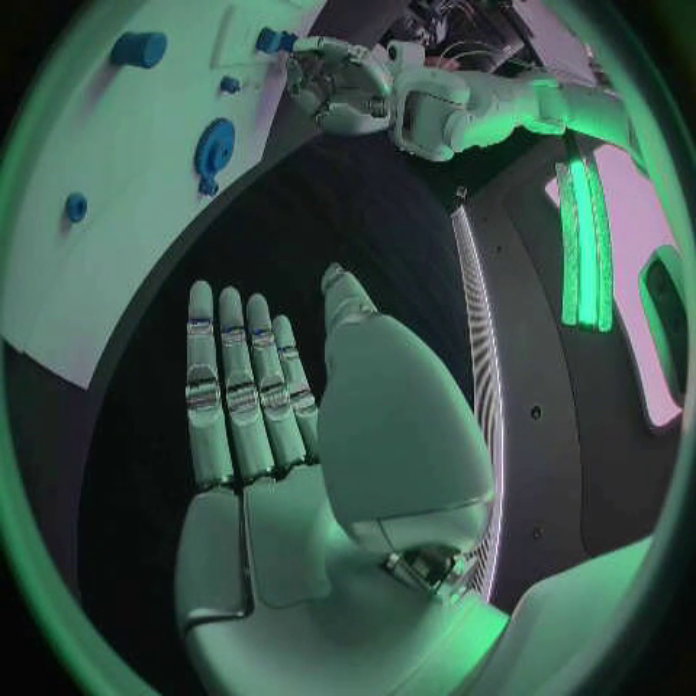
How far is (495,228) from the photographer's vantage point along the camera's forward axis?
1.801 meters

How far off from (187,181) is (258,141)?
156 millimetres

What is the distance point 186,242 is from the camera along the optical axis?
21.3cm

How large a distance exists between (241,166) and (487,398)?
2.149 m

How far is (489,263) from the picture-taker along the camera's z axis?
1854mm

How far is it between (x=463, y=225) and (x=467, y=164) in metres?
0.723

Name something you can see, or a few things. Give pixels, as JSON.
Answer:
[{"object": "round blue knob", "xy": [213, 148]}]

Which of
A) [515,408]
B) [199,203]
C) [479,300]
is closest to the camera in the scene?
[199,203]

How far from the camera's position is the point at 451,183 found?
2.187m

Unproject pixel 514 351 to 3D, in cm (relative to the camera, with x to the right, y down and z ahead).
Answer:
(160.4, 2.3, 141.5)

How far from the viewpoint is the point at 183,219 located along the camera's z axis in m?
0.170

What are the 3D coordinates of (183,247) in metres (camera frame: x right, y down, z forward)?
(-0.230, -0.117, 0.211)

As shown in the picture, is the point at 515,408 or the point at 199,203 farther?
the point at 515,408

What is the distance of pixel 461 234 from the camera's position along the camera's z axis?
92.18 inches

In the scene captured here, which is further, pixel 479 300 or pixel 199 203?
pixel 479 300

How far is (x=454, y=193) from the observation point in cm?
229.7

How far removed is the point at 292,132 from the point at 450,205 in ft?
10.293

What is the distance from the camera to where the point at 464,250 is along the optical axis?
2.261m
